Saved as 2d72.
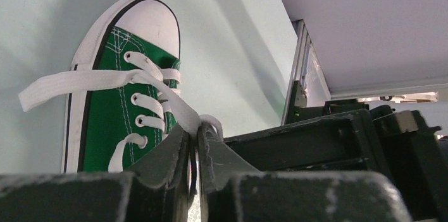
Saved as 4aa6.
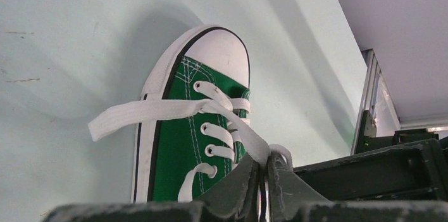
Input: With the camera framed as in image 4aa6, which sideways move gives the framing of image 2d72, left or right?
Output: right
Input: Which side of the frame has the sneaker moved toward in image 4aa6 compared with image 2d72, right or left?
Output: right
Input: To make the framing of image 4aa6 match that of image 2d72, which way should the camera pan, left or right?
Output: right
